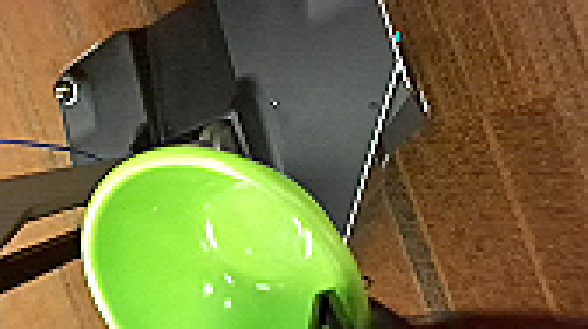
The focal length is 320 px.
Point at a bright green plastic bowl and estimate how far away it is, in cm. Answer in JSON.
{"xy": [215, 253], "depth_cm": 16.9}
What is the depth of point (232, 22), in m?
0.495
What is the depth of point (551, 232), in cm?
63.0
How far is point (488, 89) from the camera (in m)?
0.622
